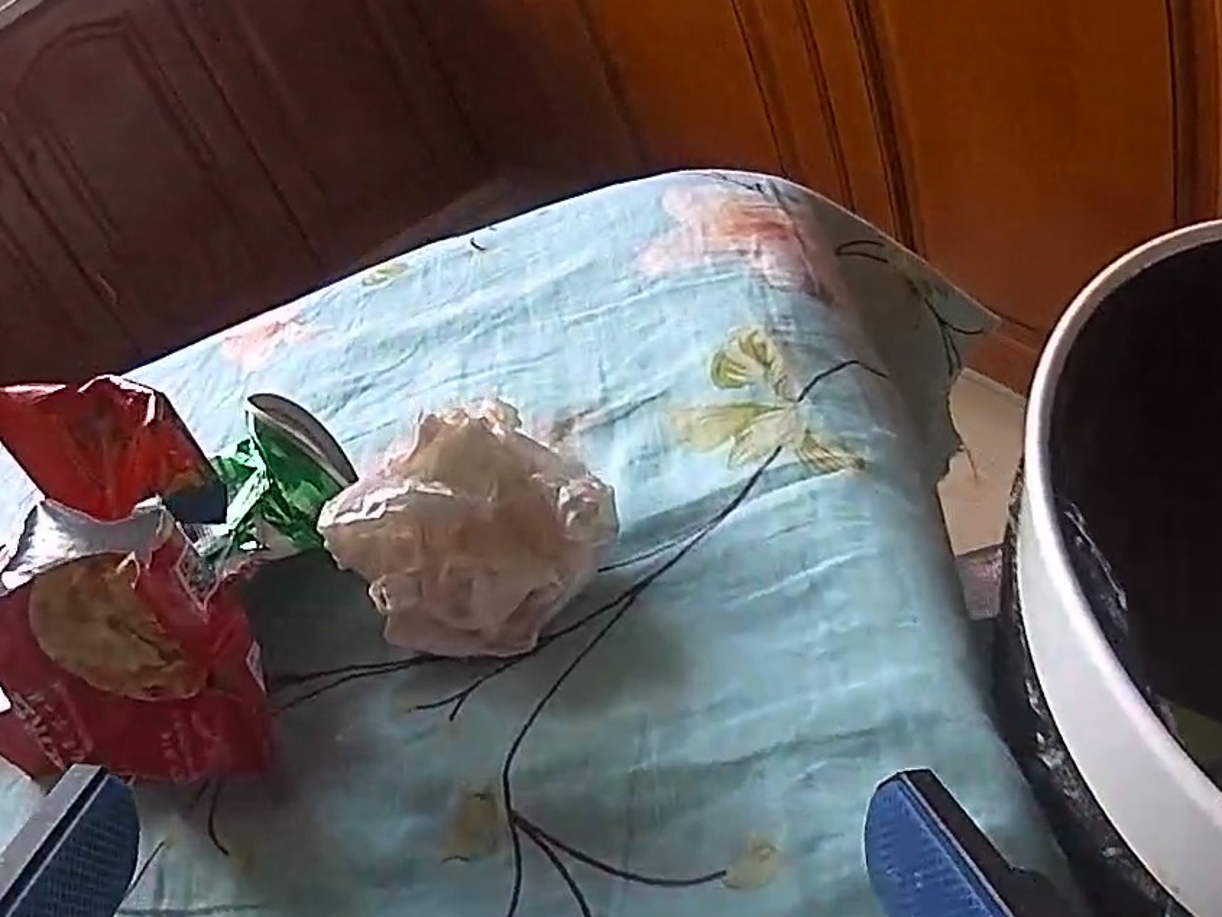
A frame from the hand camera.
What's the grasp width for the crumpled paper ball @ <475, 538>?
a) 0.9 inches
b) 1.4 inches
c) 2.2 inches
c) 2.2 inches

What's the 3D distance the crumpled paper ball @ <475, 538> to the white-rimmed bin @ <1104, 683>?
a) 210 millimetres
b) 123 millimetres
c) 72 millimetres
b) 123 millimetres

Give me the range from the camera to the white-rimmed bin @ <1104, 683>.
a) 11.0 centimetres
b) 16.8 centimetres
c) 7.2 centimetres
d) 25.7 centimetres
a) 11.0 centimetres

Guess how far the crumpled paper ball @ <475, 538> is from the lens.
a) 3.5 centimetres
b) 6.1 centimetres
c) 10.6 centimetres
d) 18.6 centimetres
d) 18.6 centimetres

